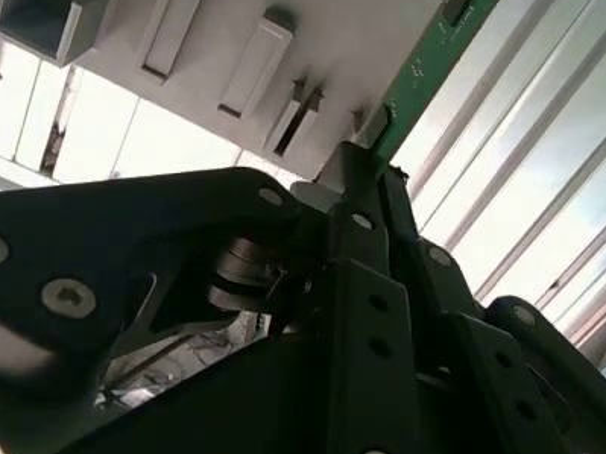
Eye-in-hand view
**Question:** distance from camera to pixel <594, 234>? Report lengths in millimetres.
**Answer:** About 360 mm.

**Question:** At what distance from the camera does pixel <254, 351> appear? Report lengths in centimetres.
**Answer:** Estimated at 8.5 cm.

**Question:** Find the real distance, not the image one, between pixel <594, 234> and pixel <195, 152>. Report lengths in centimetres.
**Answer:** ~24.5 cm

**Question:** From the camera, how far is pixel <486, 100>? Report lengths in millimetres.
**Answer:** Its depth is about 321 mm.

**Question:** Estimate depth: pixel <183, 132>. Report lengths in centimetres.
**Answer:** It's about 34.5 cm away.

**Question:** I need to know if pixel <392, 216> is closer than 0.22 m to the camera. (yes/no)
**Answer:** yes

